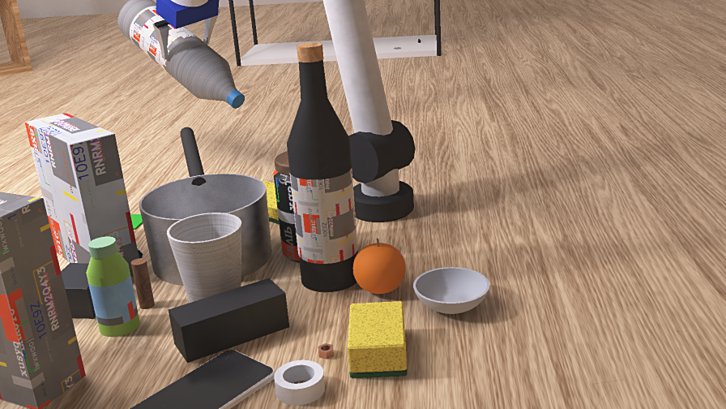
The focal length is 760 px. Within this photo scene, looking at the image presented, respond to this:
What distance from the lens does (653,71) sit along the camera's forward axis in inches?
75.42

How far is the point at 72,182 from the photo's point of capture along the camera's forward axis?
3.145ft

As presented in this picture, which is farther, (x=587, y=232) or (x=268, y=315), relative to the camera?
(x=587, y=232)

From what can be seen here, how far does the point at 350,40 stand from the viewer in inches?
42.55

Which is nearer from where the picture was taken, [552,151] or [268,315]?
[268,315]

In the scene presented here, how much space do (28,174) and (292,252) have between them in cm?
71.7

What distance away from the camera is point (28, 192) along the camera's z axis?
136.7cm

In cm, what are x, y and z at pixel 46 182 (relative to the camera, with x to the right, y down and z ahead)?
(-43.7, -3.1, 104.5)

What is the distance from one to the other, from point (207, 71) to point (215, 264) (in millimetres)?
581

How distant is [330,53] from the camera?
233.2 centimetres

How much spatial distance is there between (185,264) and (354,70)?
38.9 centimetres

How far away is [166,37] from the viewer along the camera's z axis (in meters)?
1.35

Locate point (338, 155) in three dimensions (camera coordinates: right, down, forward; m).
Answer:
(-0.029, -0.058, 0.889)

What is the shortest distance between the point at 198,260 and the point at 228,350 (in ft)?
0.38

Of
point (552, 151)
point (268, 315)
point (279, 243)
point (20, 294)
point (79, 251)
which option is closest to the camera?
point (20, 294)

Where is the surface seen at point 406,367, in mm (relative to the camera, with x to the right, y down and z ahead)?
(44, 165, 768)

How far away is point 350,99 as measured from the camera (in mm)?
1109

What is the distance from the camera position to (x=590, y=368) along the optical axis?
764mm

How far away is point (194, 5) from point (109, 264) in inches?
24.36

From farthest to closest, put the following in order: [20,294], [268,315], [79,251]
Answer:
[79,251]
[268,315]
[20,294]

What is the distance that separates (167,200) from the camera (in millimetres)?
1081

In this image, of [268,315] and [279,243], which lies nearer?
[268,315]

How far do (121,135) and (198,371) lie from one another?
1012 mm
